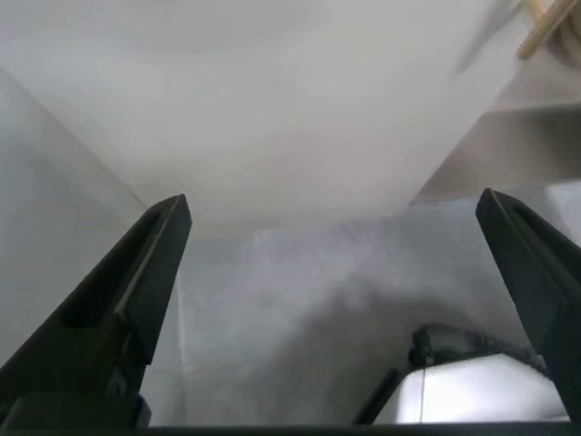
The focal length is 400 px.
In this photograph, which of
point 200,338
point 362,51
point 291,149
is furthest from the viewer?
point 200,338

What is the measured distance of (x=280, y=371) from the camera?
0.720 meters

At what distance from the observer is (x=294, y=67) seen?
0.254m

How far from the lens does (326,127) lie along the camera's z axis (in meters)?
0.335

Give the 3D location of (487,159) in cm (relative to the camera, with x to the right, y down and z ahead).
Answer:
(36.1, -10.8, 71.6)

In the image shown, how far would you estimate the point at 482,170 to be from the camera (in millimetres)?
709

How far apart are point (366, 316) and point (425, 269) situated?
15.4 cm

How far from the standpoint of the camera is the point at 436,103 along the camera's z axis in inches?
12.81

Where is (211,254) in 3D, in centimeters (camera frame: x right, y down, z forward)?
(-15.1, 7.1, 77.1)

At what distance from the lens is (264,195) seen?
461 millimetres

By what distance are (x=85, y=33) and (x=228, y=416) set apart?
657mm

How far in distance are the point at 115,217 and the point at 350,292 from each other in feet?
1.512

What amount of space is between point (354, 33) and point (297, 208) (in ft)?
1.024

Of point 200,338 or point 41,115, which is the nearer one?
point 41,115

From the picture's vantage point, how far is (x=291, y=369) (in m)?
0.721

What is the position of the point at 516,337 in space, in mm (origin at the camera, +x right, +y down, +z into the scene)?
(441, 233, 753)

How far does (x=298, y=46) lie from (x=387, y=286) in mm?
613

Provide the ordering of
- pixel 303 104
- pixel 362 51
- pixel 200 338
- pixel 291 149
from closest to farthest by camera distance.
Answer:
1. pixel 362 51
2. pixel 303 104
3. pixel 291 149
4. pixel 200 338

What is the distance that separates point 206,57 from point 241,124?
7.7 centimetres

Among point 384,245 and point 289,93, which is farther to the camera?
point 384,245

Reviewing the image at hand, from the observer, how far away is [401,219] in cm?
81.2

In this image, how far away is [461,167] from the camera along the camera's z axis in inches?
27.92

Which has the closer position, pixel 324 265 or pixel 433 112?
pixel 433 112
